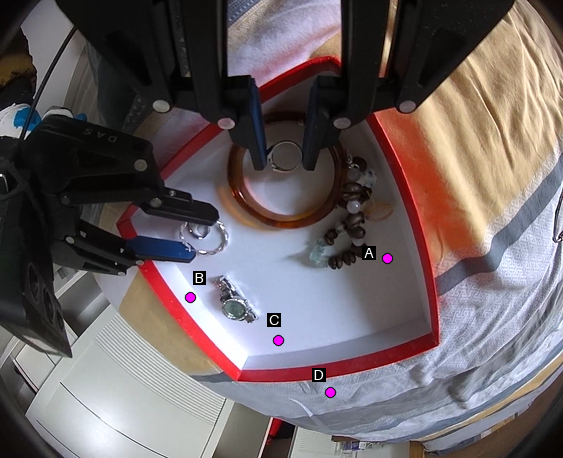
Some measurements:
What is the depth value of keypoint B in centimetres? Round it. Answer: 19 cm
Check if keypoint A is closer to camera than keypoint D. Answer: Yep
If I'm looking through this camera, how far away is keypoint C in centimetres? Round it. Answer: 20 cm
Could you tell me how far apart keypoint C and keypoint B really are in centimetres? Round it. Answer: 10 cm
